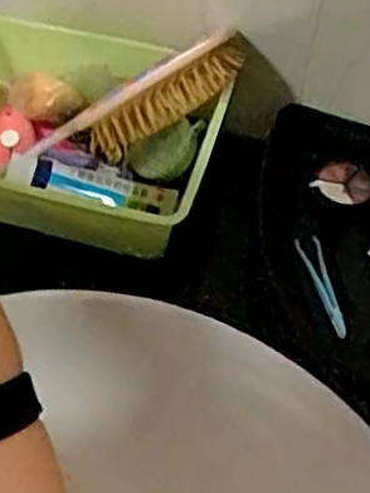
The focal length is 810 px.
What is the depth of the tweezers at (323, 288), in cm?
51.7
